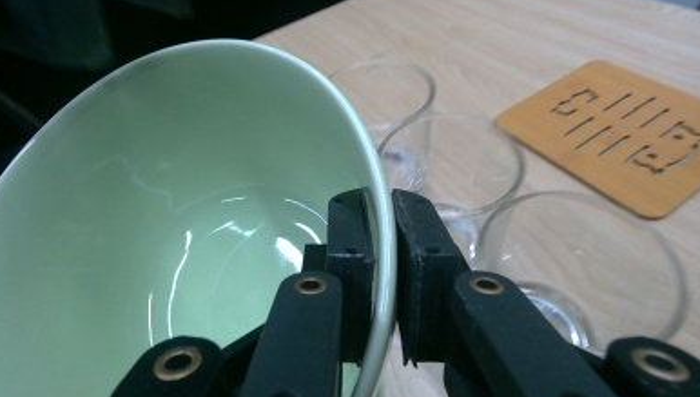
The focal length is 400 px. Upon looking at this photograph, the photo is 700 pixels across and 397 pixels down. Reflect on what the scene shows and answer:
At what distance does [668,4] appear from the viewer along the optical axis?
42.4 cm

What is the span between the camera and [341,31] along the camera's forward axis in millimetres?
482

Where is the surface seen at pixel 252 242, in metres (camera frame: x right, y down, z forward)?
(-0.044, 0.020, 0.180)

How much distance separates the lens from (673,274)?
8.58 inches

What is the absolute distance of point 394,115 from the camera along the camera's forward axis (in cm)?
35.5

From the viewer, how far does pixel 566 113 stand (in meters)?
0.33

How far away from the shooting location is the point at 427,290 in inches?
2.95

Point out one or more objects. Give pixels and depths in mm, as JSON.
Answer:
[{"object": "green bowl", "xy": [167, 243], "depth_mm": 180}]

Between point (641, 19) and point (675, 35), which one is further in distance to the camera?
point (641, 19)

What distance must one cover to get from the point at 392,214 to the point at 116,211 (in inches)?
5.39

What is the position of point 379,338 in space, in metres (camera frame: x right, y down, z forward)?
(0.006, 0.026, 0.074)

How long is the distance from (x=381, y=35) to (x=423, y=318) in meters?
0.44

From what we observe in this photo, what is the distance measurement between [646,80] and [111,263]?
1.390ft

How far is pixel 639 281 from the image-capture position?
0.753 ft

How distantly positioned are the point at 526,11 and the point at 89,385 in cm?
51.7

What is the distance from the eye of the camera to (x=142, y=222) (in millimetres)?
173

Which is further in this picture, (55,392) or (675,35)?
(675,35)

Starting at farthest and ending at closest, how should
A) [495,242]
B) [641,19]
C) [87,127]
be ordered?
[641,19]
[495,242]
[87,127]
